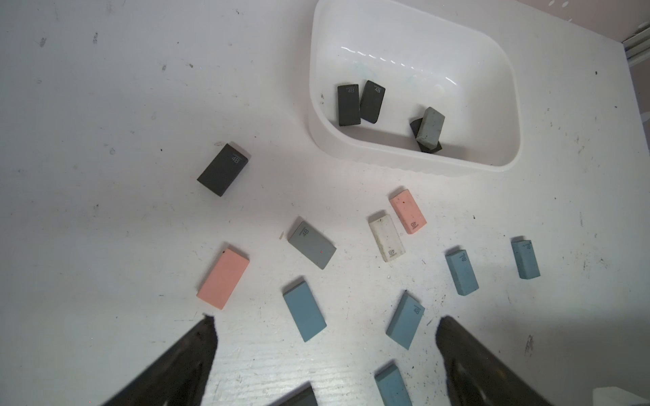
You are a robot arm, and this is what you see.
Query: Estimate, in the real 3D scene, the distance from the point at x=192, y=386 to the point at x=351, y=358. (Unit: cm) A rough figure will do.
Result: 19 cm.
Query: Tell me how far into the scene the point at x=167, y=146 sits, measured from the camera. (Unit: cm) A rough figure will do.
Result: 22 cm.
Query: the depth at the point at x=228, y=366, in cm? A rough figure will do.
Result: 20 cm.
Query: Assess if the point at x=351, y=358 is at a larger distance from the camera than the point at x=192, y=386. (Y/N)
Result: Y.
